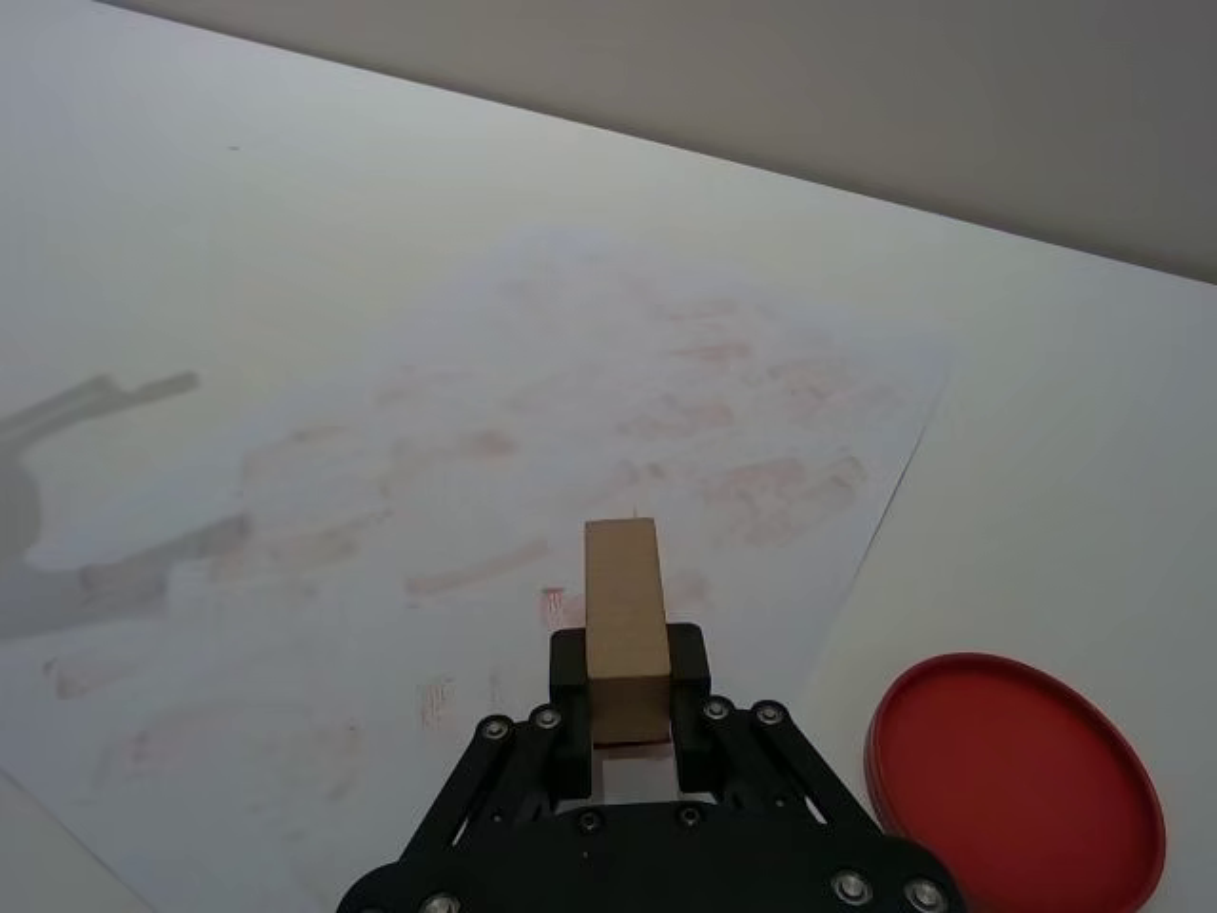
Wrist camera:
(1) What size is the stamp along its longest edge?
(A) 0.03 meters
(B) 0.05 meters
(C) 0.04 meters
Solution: B
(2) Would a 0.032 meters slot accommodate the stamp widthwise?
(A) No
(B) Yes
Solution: B
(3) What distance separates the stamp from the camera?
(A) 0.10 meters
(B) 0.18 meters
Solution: B
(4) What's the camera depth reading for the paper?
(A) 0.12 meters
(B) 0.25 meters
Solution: B
